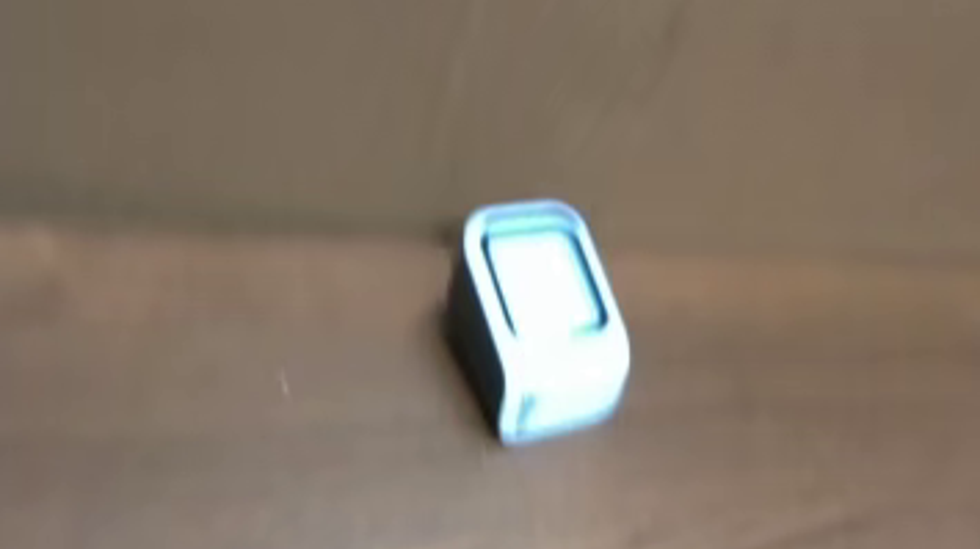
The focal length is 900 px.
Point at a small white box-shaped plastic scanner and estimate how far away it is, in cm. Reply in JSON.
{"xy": [534, 318], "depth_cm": 54.2}
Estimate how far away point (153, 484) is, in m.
0.478
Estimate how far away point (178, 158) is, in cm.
58.8
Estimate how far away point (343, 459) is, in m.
0.520
